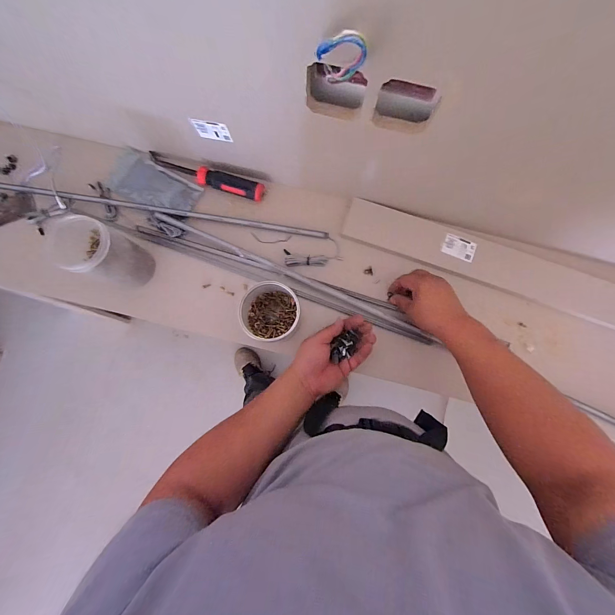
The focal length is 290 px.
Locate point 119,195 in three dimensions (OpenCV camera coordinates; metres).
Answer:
(-0.400, -0.237, 0.621)

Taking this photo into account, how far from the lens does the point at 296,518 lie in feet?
0.887

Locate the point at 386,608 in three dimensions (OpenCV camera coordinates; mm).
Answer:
(52, 199, 194)

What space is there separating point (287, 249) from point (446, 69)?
1.826ft

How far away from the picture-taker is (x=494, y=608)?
188 millimetres

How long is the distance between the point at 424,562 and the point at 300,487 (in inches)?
5.33

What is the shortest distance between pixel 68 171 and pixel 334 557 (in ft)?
2.708

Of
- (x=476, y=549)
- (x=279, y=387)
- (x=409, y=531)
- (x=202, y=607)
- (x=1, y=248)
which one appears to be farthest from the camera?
(x=1, y=248)

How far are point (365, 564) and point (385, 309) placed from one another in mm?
395

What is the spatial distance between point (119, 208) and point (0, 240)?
0.950 ft

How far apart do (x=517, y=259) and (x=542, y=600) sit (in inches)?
24.56

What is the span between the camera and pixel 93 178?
2.050 ft

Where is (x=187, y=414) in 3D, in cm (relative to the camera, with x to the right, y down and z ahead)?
(-38.4, 34.3, 93.5)

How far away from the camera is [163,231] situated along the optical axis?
587 millimetres

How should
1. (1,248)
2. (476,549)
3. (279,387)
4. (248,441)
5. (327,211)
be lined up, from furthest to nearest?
(1,248) → (327,211) → (279,387) → (248,441) → (476,549)

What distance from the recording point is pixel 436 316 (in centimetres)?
46.8

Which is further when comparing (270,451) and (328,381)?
(328,381)

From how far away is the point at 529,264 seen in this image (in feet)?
2.110

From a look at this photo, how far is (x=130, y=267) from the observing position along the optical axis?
1.715 feet

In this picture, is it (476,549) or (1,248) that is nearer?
(476,549)

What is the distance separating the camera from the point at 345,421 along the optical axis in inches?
17.17

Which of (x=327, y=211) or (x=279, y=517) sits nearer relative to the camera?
(x=279, y=517)

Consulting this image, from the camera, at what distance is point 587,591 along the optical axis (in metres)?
0.199
